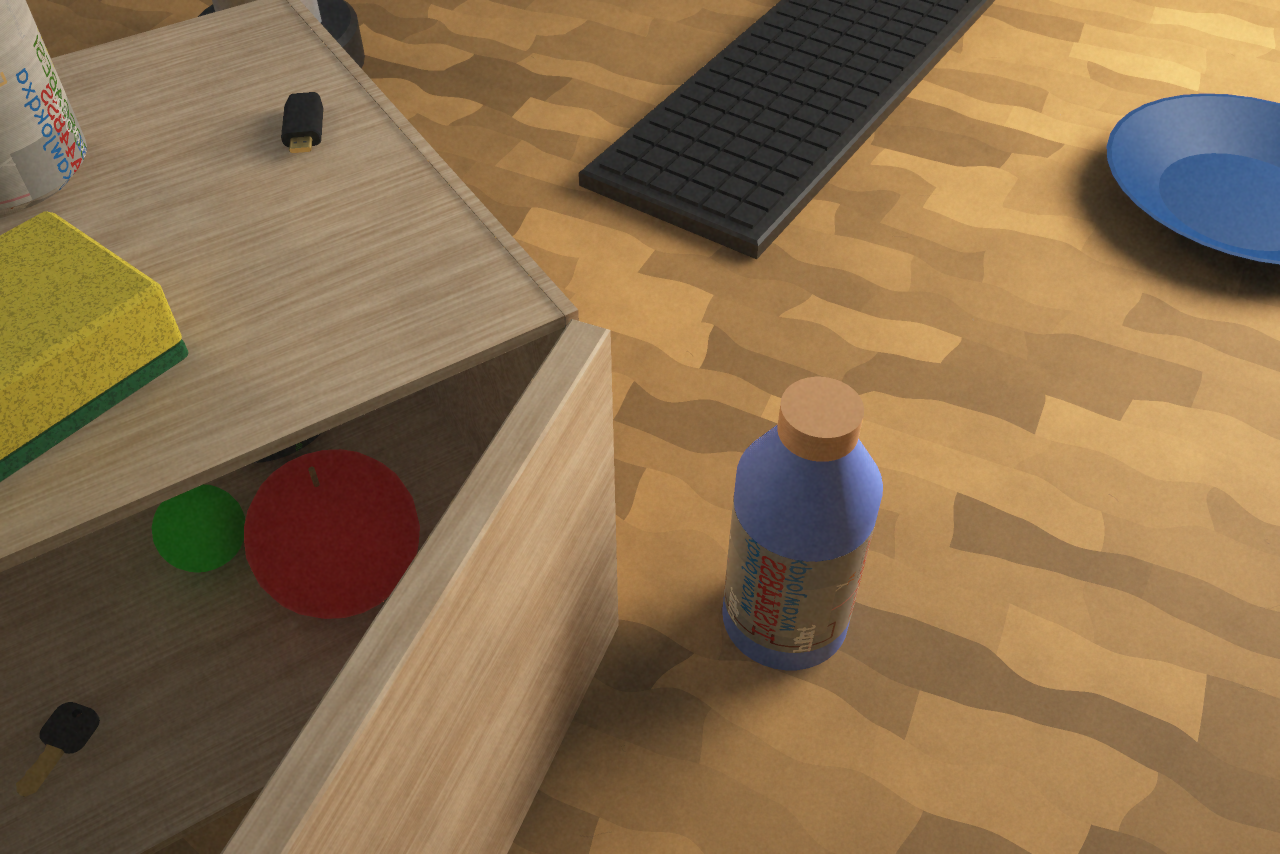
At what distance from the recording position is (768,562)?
0.439 metres

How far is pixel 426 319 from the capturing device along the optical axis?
1.214 ft

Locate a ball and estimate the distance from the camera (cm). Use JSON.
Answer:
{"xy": [199, 529], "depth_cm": 49.4}

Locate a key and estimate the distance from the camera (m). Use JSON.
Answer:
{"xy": [59, 742], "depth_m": 0.461}

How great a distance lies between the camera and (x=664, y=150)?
719mm

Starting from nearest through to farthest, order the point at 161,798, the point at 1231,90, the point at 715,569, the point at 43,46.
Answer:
1. the point at 43,46
2. the point at 161,798
3. the point at 715,569
4. the point at 1231,90

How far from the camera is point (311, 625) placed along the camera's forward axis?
501 mm

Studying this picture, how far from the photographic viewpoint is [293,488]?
46.7 cm

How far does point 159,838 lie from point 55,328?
221 mm

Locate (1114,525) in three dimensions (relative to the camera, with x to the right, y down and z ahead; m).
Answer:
(0.228, 0.047, 0.544)

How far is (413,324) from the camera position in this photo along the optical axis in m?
0.369

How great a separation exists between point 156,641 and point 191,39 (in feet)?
0.859

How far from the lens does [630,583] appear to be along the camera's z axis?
1.713ft

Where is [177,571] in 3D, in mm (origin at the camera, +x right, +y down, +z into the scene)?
(-213, 67, 521)

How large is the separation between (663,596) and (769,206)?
275 mm

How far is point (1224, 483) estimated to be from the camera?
1.841 ft

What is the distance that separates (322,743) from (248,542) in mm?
219

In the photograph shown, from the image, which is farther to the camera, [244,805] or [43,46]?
[244,805]

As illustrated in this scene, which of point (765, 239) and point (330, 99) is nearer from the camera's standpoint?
point (330, 99)
